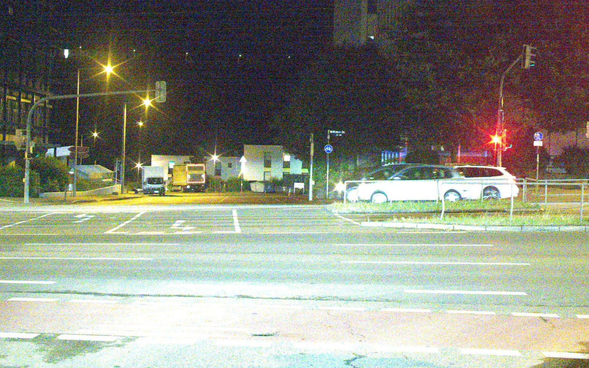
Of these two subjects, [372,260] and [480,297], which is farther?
[372,260]

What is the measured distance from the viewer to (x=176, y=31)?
31327mm

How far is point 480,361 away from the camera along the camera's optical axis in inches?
347

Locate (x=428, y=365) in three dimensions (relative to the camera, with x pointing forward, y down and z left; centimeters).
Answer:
(853, 145, -108)

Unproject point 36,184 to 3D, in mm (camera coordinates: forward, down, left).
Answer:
(57348, 41, 13945)

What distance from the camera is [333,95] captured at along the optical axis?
58554 millimetres

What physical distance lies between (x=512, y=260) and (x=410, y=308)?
20.7 ft

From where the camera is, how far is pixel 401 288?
550 inches

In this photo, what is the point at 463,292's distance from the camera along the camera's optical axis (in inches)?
534

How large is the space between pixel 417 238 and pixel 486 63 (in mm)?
30656

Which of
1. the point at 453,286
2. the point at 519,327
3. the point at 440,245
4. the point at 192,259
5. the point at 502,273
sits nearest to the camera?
the point at 519,327

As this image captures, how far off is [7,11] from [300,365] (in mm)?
63167

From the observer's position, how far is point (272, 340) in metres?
9.60

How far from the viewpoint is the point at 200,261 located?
16.9 meters

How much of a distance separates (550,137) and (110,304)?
1683 inches

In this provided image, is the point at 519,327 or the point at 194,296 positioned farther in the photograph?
the point at 194,296

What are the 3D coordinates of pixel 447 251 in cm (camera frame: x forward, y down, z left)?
(1903, 121, -275)

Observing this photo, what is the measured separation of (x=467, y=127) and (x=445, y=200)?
55.9 ft

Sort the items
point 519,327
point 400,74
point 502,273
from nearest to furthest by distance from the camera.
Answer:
point 519,327, point 502,273, point 400,74

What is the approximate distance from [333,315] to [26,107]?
6454 centimetres

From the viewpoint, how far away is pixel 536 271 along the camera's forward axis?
53.1 ft

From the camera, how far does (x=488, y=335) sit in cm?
1018

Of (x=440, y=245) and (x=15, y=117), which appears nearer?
(x=440, y=245)
